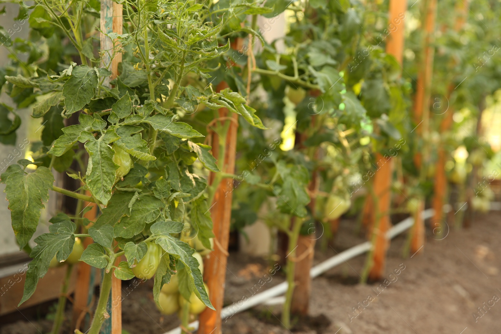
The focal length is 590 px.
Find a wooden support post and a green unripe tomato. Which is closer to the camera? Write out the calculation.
Wooden support post: at (305, 254), depth ≈ 153.4 cm
Green unripe tomato: at (148, 262), depth ≈ 93.4 cm
Comparison: 93.4 < 153.4
Closer to the camera: green unripe tomato
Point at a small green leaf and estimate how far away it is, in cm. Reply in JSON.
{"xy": [187, 261], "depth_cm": 86.8}
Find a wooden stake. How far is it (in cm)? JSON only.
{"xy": [380, 217], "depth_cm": 192.2}
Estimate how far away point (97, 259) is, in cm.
88.3
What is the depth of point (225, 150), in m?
1.23
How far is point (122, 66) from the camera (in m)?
0.98
